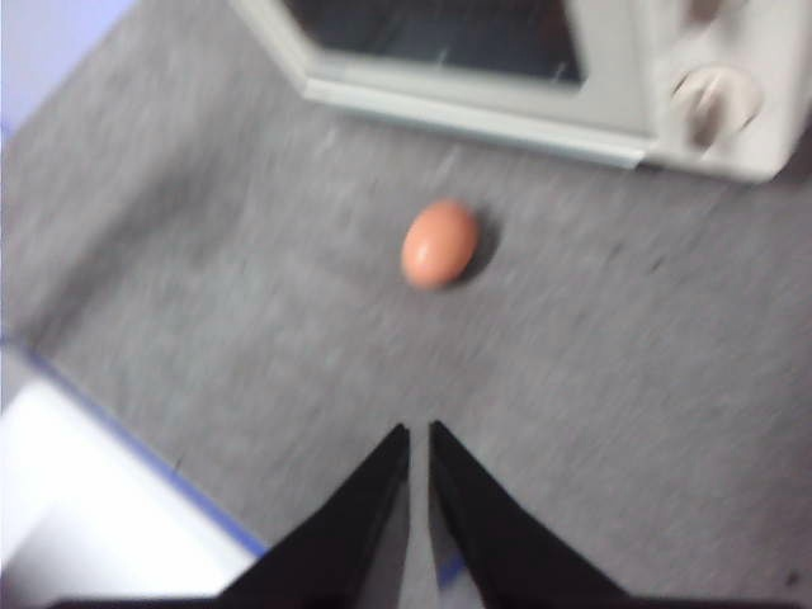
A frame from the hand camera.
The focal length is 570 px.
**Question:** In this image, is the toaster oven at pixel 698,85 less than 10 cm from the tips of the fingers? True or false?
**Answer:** false

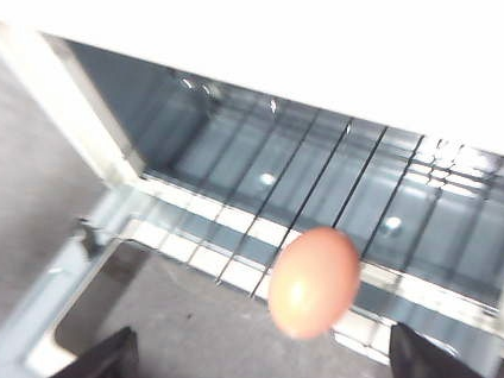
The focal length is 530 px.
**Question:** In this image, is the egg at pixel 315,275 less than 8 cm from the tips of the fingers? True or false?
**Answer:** false

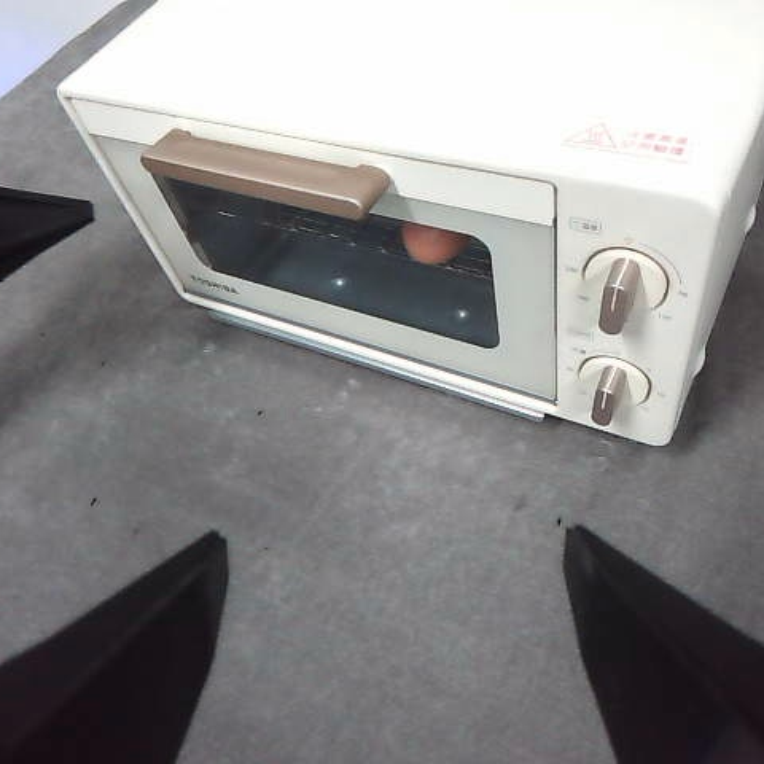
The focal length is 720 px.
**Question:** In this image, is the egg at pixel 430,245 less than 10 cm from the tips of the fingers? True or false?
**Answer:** false

